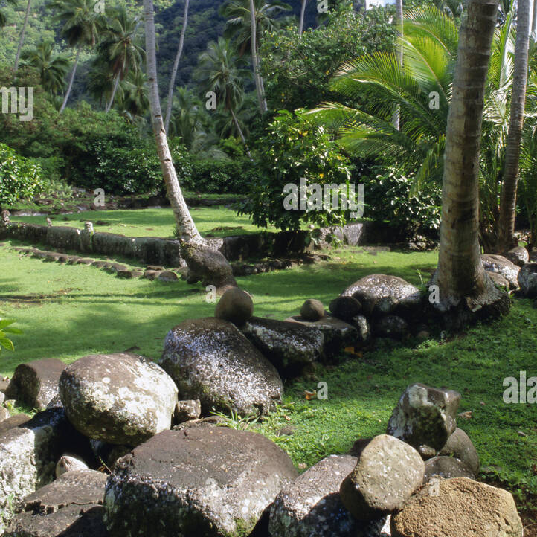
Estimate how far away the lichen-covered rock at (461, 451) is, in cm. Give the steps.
Edge pixels: (440, 449), (478, 472)
Physical span ≈ 27.4 cm
Span in the image = √((478 - 440)² + (472 - 449)²) = 44 px
Focal length ≈ 630 px
Distance from the camera = focal length × physical span / span in the image = 630 × 27.4 / 44 = 392.3 cm
